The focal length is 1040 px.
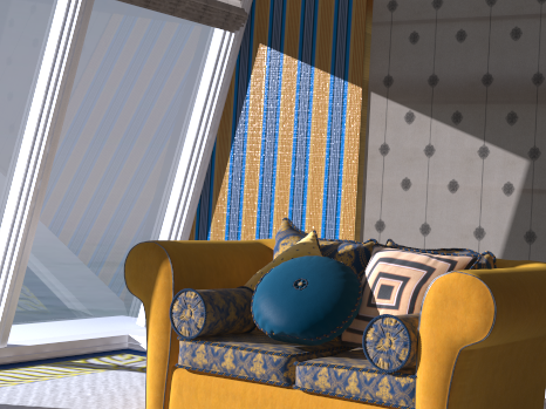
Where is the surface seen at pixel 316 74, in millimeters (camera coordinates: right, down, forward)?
(285, -843, 6695)

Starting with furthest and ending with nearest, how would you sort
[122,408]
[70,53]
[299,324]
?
[70,53], [122,408], [299,324]

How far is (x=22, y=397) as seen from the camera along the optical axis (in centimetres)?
514

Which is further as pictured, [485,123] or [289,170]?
[289,170]

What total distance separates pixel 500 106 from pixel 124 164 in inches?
1030

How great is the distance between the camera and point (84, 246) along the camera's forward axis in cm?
3110

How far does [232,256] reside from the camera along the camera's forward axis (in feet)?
16.4

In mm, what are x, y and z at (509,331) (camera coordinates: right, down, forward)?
(870, 465, 3842)

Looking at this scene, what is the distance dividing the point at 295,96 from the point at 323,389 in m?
3.02

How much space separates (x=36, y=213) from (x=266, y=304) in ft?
7.08

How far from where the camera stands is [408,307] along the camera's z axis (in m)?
4.24

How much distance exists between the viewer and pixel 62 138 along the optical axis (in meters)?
30.2

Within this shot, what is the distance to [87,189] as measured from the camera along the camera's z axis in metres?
30.9

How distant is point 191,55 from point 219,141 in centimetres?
2569

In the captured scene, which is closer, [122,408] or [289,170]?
[122,408]

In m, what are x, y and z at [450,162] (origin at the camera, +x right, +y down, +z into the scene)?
(1.06, -0.25, 6.18)

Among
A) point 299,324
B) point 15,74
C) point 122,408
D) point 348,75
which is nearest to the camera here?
point 299,324

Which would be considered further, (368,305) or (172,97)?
(172,97)

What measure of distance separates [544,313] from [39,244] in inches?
1074

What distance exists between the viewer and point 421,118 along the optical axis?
6297 millimetres

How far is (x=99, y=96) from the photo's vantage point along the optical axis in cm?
3075

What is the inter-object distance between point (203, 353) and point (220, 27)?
298 cm

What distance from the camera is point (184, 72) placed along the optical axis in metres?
32.3
